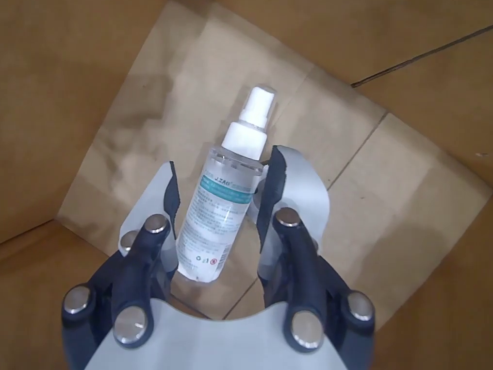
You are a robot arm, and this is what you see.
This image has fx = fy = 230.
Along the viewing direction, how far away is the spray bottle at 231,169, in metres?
0.139 metres
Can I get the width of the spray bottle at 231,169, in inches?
1.4 inches
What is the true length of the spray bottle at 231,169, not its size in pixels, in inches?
5.2 inches
